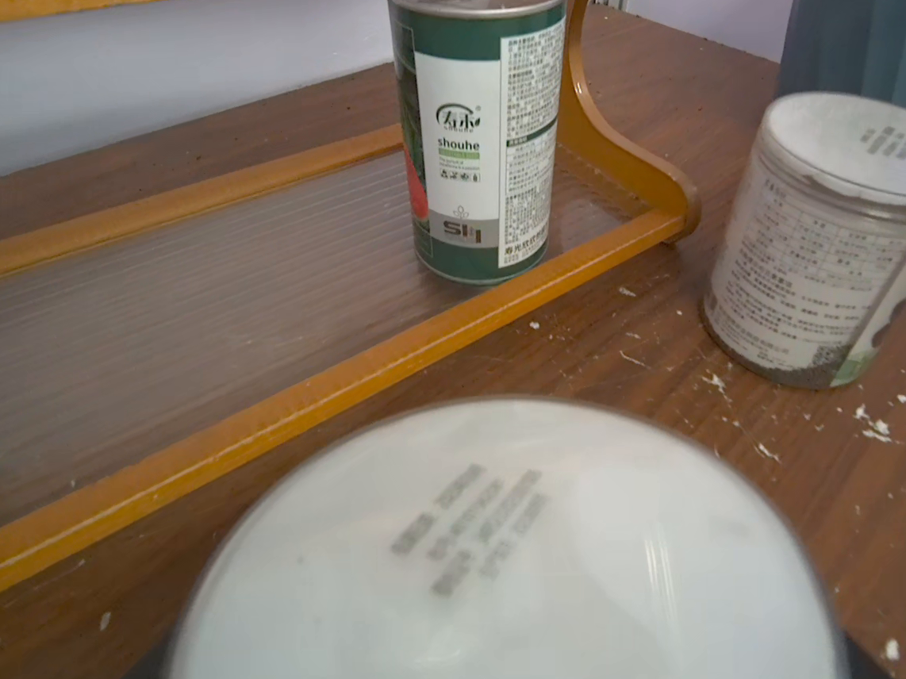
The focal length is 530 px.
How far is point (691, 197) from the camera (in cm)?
29.4
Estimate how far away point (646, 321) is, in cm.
27.3
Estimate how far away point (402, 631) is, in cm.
6.7
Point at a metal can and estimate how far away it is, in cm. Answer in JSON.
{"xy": [475, 13], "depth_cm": 19.2}
